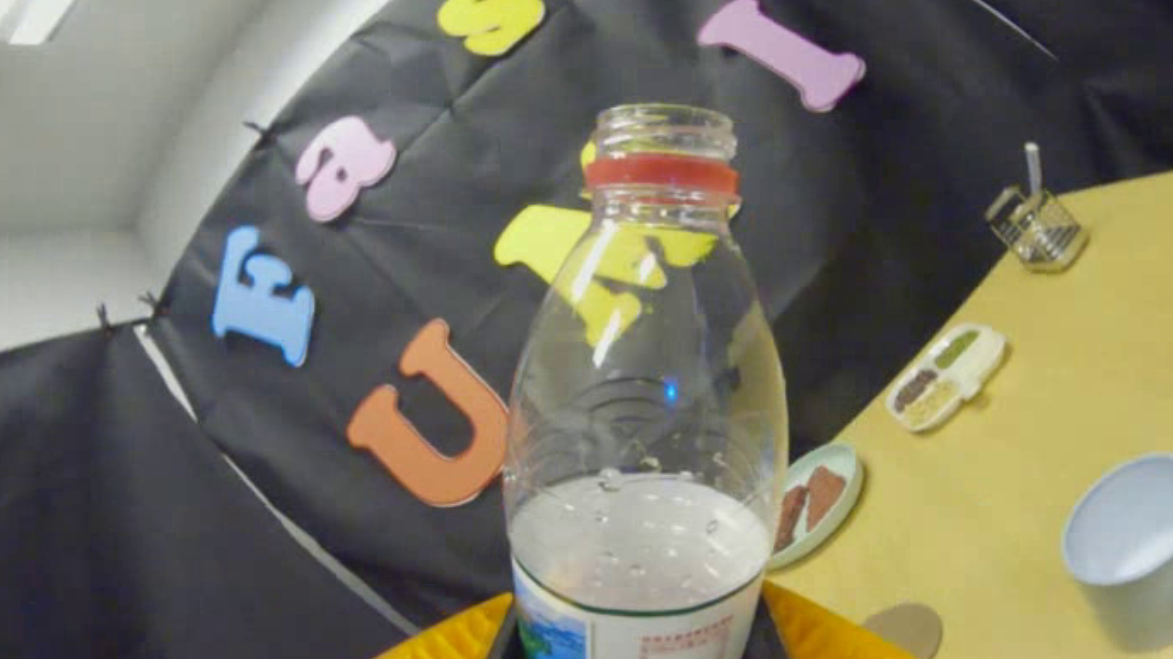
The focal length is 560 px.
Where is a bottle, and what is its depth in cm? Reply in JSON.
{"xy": [644, 463], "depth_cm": 9.6}
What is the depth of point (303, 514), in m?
0.988
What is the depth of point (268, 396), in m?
1.032
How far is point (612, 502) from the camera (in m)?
0.096
